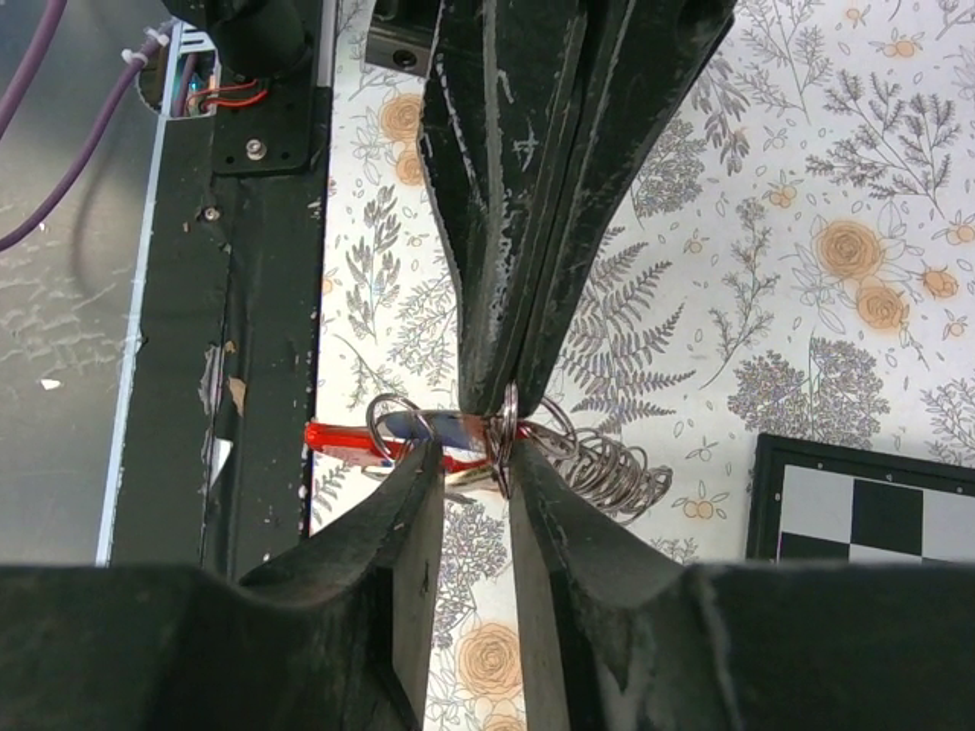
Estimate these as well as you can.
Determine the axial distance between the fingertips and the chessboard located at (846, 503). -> Approx. 88 mm.
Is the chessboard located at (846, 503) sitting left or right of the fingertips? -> Right.
